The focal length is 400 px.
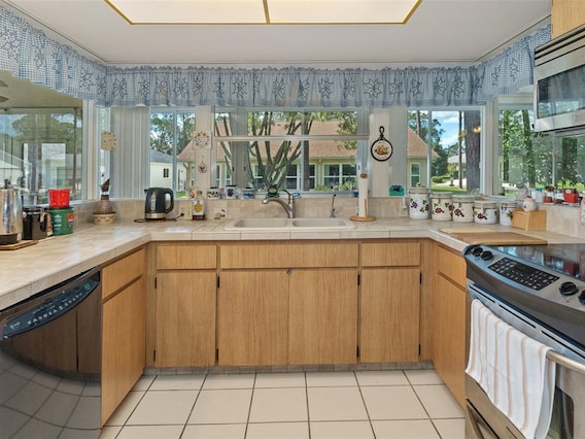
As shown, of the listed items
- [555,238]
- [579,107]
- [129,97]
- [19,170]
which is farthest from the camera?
[129,97]

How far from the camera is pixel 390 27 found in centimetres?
225

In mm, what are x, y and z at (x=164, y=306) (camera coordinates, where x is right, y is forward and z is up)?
(-762, 2399, -518)

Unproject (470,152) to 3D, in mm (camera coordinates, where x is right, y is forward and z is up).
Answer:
(1424, 3141, 540)

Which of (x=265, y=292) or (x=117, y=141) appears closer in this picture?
(x=265, y=292)

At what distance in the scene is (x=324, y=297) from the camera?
2.42 meters

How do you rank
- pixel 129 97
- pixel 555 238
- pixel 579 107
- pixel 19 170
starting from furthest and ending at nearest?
pixel 129 97 > pixel 19 170 > pixel 555 238 > pixel 579 107

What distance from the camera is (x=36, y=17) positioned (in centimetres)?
220

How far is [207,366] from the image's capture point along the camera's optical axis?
244cm

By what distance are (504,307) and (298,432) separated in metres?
1.12

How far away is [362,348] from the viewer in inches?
96.1

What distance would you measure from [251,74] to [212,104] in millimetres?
359

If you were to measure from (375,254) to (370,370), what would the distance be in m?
0.75

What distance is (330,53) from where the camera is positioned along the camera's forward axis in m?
2.68

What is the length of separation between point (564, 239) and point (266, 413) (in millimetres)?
1749

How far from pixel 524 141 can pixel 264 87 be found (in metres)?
1.87

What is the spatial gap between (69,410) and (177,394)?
0.83m

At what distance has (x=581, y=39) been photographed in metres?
1.46

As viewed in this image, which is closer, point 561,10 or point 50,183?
point 561,10

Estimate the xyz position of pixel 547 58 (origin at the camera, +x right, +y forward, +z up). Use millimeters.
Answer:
(1076, 1644, 680)

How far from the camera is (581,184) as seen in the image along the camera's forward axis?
2.14m

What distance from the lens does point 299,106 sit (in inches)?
116

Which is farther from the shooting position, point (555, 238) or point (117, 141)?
point (117, 141)
